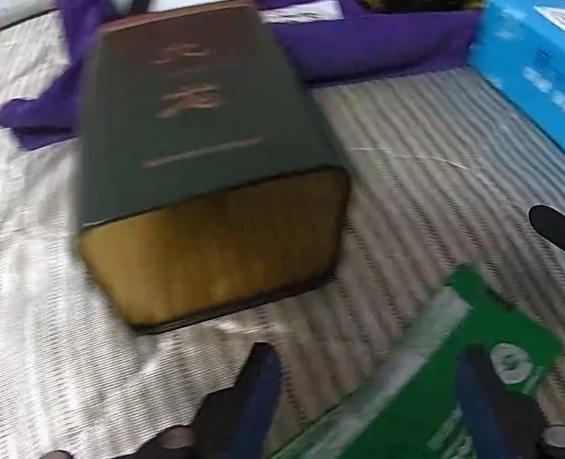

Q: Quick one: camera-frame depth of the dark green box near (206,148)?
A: About 0.114 meters from the camera.
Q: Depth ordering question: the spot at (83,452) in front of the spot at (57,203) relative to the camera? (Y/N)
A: Y
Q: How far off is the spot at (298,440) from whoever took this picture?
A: Close to 0.126 meters.
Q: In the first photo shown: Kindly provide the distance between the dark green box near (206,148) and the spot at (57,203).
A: Approximately 0.115 meters.
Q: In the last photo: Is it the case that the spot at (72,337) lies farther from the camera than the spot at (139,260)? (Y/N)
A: Y
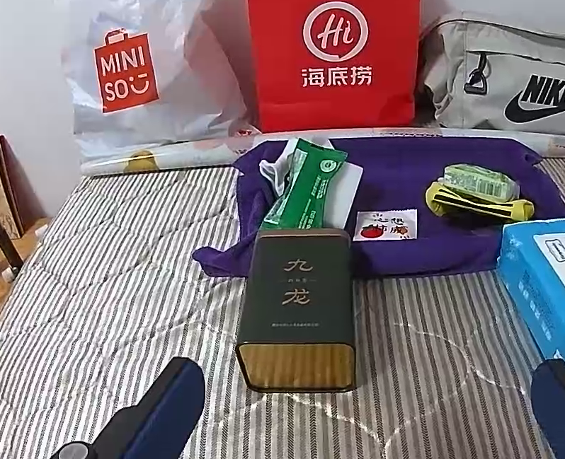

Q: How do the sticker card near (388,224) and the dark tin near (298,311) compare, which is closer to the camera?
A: It's the dark tin.
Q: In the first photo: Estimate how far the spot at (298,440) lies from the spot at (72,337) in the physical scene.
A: Best guess: 0.091 meters.
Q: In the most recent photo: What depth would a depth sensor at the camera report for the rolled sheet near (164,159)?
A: It's roughly 0.570 meters from the lens.
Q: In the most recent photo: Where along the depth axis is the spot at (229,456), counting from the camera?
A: Looks like 0.275 meters.
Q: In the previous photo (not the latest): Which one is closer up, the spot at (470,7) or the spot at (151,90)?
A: Pretty sure it's the spot at (151,90).
